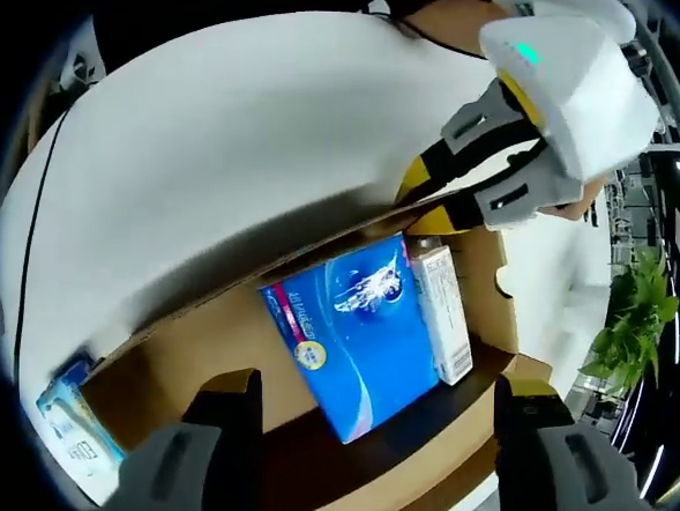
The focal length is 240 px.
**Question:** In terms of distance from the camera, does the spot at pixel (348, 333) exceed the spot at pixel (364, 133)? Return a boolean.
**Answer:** false

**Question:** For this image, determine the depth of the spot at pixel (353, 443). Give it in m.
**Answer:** 0.149 m

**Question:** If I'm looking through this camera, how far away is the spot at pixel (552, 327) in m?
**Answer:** 0.372 m

